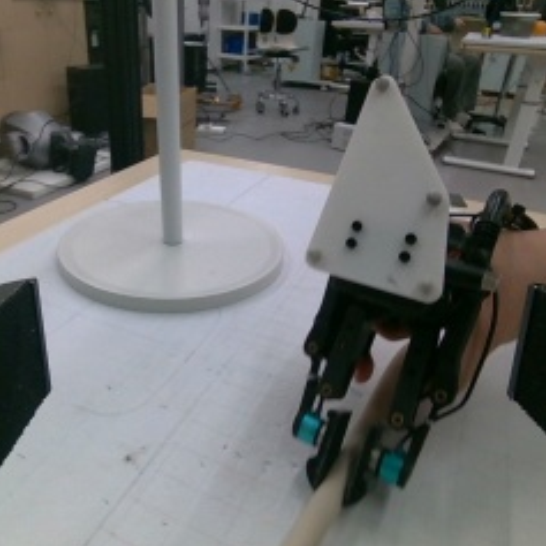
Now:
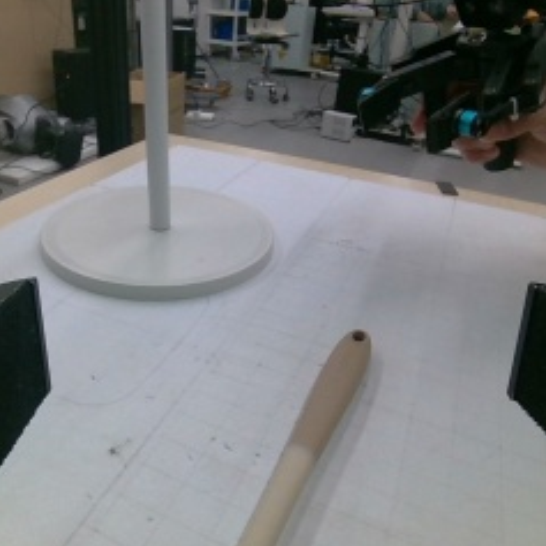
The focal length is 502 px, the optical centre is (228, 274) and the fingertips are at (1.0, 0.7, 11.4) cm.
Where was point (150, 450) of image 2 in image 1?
[164, 457]
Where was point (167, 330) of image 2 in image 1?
[180, 341]
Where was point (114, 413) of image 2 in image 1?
[129, 422]
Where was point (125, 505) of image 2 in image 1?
[141, 510]
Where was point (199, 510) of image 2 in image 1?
[212, 516]
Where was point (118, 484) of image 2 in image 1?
[134, 491]
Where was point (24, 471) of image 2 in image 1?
[44, 477]
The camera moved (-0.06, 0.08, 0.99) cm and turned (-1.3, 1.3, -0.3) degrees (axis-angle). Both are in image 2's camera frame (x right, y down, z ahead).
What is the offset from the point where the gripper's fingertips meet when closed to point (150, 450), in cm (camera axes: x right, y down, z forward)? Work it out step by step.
In image 1: (164, 457)
Lens distortion: small
With the camera's turn undone = (164, 457) rotated by (1.3, -1.3, 0.3) degrees = (152, 444)
Disparity in y = 444 − 450 = -6 px, too small to triangulate
Depth ≈ 26.0 cm
Right of the camera = (x − centre x) × depth / focal length = (150 − 228) × 26.0 / 502 = -4.0 cm
Down from the camera = (y − centre y) × depth / focal length = (450 − 274) × 26.0 / 502 = 9.1 cm
Offset = (right, down, depth) − fingertips = (-4.0, 9.1, 26.0) − (1.0, 0.7, 11.4) = (-5.0, 8.4, 14.6) cm
Between the fingers? no
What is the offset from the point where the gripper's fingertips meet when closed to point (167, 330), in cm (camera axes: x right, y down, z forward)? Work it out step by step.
In image 1: (180, 341)
Lens distortion: small
With the camera's turn undone = (180, 341) rotated by (1.3, -1.3, 0.3) degrees = (168, 329)
Disparity in x = 168 − 167 = 1 px, too small to triangulate
Depth ≈ 34.7 cm
Right of the camera = (x − centre x) × depth / focal length = (167 − 228) × 34.7 / 502 = -4.2 cm
Down from the camera = (y − centre y) × depth / focal length = (330 − 274) × 34.7 / 502 = 3.9 cm
Offset = (right, down, depth) − fingertips = (-4.2, 3.9, 34.7) − (1.0, 0.7, 11.4) = (-5.2, 3.2, 23.3) cm
Between the fingers? no
